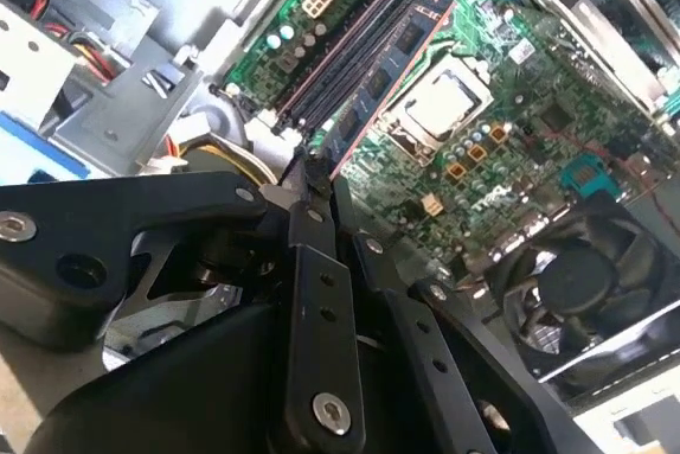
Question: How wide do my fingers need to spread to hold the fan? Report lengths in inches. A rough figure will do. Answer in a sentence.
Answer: The breadth of the fan is about 4 inches.

